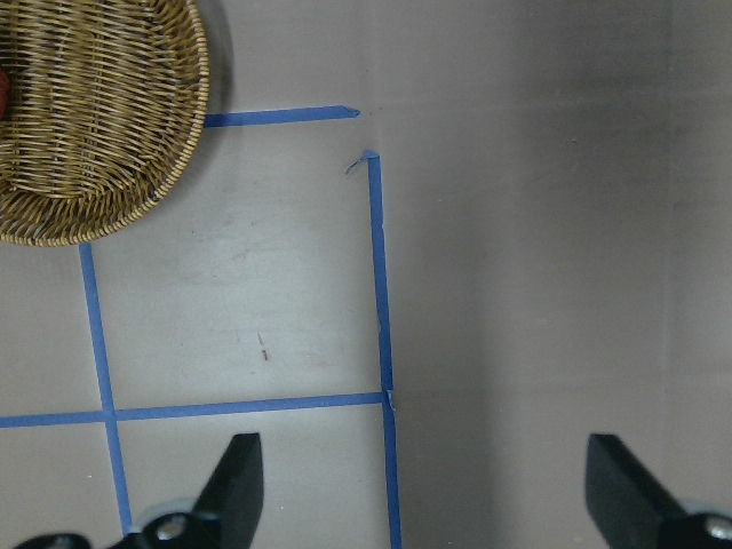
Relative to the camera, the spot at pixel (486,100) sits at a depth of 41.6 cm.
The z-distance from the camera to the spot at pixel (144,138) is 41.1 cm.
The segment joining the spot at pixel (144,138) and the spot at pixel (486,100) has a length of 26.6 cm.
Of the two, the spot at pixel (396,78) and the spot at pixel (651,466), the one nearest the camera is the spot at pixel (396,78).
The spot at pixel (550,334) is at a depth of 45.2 cm.
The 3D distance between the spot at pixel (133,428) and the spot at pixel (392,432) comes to 22.5 cm.
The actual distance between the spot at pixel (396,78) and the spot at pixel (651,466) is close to 40.2 cm.
